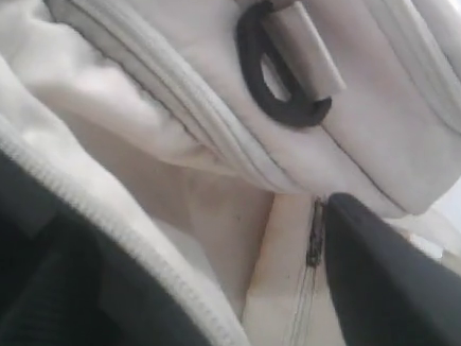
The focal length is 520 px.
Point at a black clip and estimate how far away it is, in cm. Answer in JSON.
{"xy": [296, 111], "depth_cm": 18.8}
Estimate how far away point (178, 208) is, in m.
0.285
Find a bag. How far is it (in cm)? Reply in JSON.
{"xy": [307, 63], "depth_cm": 18.7}
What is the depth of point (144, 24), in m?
0.163
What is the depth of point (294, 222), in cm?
31.3
